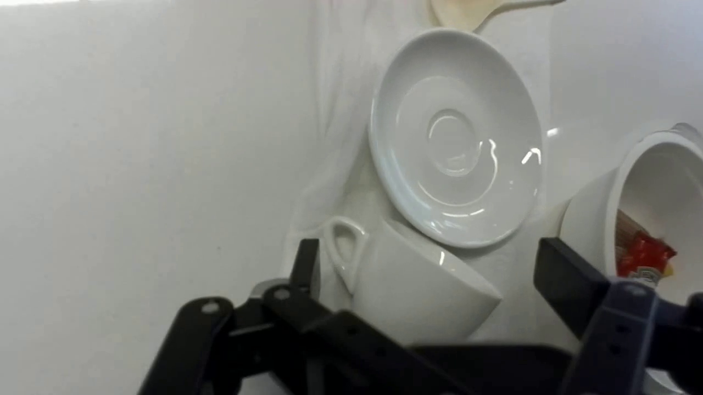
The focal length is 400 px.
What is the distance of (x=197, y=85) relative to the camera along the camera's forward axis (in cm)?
17.5

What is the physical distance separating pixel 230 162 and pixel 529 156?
0.557ft

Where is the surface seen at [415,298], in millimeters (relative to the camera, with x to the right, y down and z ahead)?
(26, 42, 172)

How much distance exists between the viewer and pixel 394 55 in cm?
20.1

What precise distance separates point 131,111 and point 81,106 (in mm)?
17

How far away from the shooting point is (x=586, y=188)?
25.0 cm

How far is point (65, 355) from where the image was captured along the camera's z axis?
149 millimetres

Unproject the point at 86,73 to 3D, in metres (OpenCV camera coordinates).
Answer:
(-0.105, -0.049, 0.157)

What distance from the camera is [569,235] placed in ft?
0.809

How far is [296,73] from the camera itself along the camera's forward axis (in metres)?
0.195

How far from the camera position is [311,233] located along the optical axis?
191mm

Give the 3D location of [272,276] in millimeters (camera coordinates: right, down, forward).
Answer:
(-37, 35, 183)

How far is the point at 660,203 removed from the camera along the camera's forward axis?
0.291 meters

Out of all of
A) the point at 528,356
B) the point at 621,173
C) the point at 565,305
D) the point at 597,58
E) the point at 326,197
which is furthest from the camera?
the point at 597,58

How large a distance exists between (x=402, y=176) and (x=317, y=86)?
61 millimetres

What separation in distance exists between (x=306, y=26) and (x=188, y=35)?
56 mm

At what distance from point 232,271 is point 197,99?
76 mm

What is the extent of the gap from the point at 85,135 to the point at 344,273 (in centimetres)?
12.0

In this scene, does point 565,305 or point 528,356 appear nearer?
point 528,356

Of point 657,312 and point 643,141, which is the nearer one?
point 657,312

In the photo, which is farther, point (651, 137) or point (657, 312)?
point (651, 137)

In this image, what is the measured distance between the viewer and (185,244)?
0.168m

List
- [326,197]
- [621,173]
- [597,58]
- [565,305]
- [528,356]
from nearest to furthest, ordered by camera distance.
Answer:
[528,356]
[565,305]
[326,197]
[621,173]
[597,58]
